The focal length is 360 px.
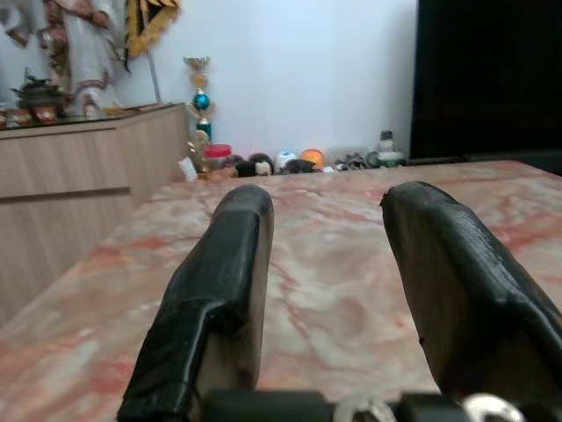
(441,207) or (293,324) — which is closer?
(441,207)

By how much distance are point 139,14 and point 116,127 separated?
0.680 meters

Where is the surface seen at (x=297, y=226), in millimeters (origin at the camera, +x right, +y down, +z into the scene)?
(27, 28, 597)

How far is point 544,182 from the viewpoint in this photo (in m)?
0.744

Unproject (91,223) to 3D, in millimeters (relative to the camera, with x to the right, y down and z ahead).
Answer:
(-519, 37, 969)

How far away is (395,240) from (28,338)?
42.1cm

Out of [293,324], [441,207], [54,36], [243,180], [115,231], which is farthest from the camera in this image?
[54,36]

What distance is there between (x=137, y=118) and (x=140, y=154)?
9.8cm

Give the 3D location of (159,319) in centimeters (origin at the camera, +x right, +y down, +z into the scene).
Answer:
(-2.1, 1.8, 6.0)

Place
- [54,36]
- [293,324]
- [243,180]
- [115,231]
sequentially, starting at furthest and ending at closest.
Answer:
[54,36], [243,180], [115,231], [293,324]

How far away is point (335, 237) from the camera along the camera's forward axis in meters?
0.545

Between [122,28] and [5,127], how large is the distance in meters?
0.594

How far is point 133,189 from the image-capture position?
932 millimetres

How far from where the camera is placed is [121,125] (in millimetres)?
881

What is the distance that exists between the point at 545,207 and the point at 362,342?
48.7 centimetres

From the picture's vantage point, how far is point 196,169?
4.559 ft

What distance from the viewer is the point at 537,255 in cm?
45.2

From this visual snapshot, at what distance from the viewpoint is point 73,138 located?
2.876ft

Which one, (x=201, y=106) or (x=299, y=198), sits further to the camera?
(x=201, y=106)

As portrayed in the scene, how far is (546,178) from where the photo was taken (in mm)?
772

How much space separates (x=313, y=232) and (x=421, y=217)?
0.493m

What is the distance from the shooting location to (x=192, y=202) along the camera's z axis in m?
0.761

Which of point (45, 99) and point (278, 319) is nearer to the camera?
point (278, 319)
